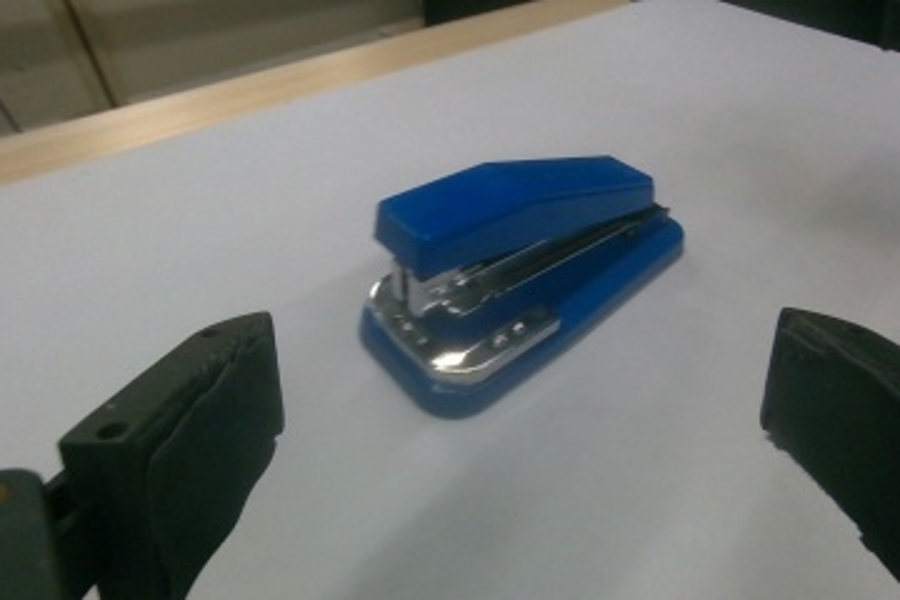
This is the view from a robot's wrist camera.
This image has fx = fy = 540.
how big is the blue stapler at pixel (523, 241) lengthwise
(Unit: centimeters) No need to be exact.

12 centimeters.

